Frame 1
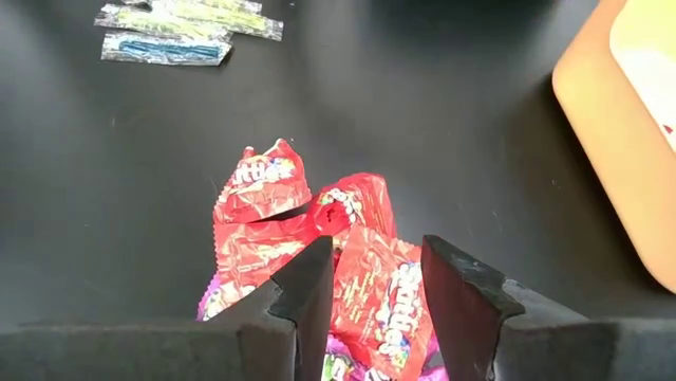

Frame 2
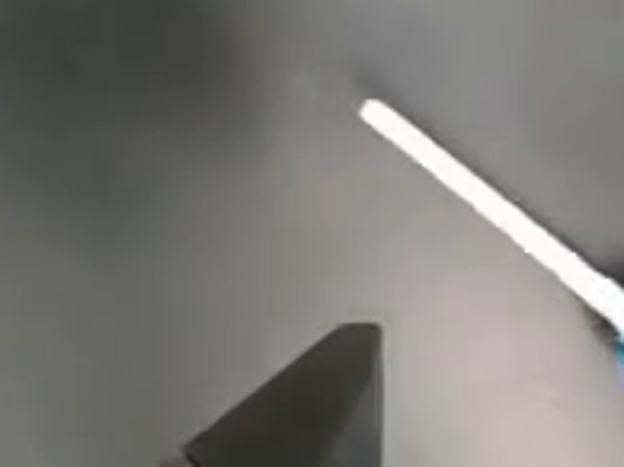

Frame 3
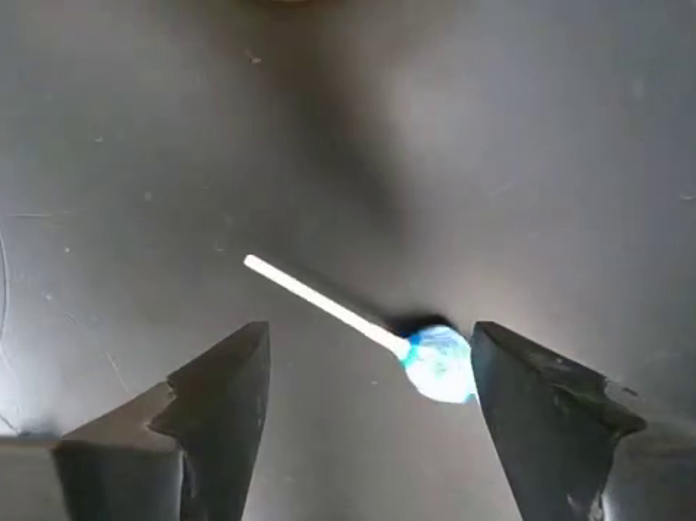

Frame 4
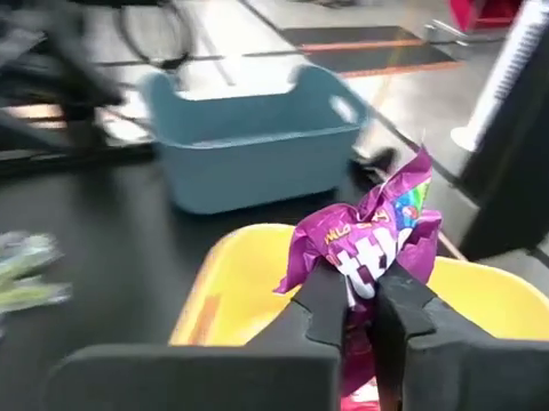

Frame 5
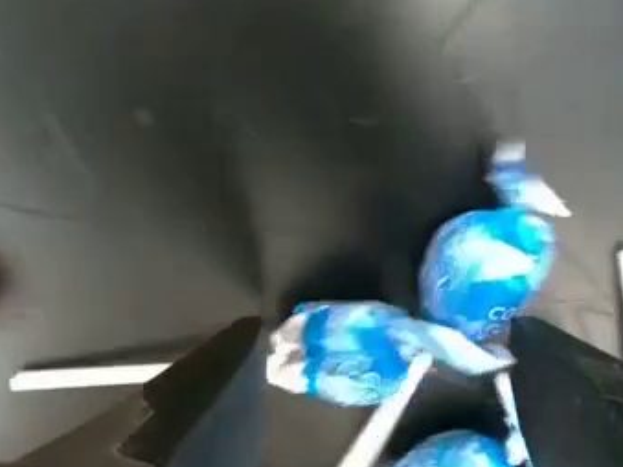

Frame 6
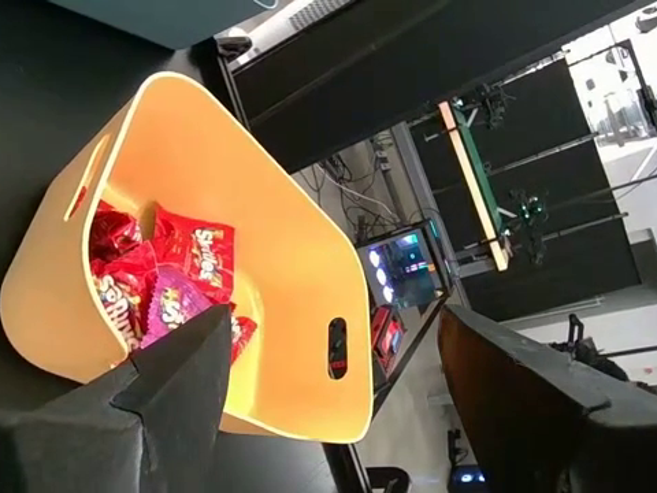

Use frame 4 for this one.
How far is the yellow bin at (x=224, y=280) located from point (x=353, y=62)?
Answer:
311.4 centimeters
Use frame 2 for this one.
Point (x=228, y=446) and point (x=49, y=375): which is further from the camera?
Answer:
point (x=49, y=375)
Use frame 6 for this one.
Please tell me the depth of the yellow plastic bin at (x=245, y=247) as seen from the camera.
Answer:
42.4 centimeters
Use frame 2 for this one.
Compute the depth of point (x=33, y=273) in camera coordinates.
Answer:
14.1 centimeters
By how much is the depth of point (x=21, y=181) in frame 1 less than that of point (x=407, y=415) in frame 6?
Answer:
264.7 centimeters
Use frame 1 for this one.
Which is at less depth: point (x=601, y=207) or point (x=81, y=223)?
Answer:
point (x=81, y=223)
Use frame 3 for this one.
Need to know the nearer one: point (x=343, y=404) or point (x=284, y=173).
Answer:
point (x=284, y=173)
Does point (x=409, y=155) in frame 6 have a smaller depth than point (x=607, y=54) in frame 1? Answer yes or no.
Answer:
no
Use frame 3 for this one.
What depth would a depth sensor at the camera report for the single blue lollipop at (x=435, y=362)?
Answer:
14.1 centimeters
